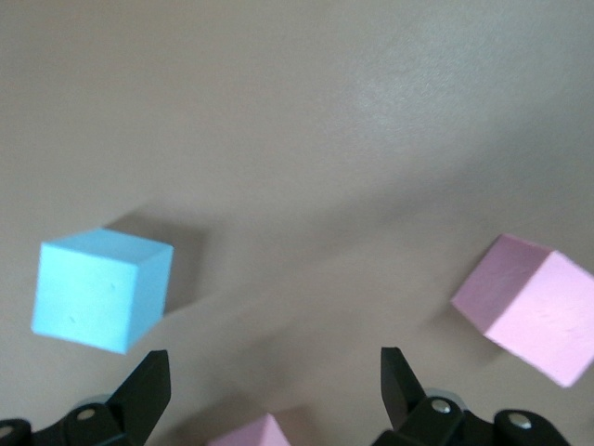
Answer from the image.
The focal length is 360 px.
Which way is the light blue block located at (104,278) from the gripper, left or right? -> Left.
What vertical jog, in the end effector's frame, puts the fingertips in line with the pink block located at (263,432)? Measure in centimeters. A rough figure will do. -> Down: 11 cm.
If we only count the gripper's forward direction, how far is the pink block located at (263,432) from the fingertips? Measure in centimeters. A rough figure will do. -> Around 10 cm.
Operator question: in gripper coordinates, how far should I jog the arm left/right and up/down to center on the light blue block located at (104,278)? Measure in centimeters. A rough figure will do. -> Left: 11 cm, then up: 2 cm.
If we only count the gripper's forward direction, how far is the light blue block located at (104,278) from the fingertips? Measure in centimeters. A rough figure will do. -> Around 6 cm.
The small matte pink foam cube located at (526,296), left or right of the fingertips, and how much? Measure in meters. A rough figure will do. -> Right: 0.15 m.
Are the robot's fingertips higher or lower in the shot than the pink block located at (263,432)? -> Higher.
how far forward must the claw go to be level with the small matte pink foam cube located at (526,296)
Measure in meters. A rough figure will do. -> Around 0.05 m.
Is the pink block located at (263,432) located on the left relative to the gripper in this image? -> Yes.
